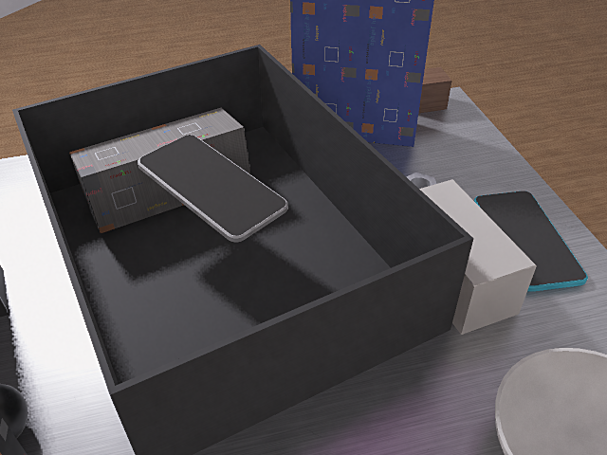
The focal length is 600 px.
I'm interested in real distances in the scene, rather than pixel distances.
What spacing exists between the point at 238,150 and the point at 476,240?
0.934 feet

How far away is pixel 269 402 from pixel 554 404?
0.773 feet

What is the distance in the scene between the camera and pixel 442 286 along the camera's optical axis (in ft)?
1.68

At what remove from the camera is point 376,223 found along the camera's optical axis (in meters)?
0.62

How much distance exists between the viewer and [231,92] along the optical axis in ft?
2.50

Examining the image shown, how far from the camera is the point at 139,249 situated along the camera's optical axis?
648 mm

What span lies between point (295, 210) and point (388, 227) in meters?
0.13

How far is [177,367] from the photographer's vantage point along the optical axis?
402mm

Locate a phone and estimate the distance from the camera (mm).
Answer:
(534, 239), 646 mm

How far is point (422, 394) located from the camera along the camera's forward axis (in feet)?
1.71

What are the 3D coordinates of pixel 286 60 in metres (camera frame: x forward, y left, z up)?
(2.457, 0.068, 0.687)

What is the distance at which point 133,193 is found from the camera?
648 millimetres

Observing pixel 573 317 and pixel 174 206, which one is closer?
pixel 573 317

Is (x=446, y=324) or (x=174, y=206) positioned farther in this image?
(x=174, y=206)

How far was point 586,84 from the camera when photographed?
227.4 cm

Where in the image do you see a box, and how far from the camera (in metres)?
(127, 183), 0.639 metres

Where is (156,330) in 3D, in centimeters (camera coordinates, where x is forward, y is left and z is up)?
(56.8, 14.1, -9.8)

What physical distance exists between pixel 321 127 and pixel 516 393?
33.2 centimetres
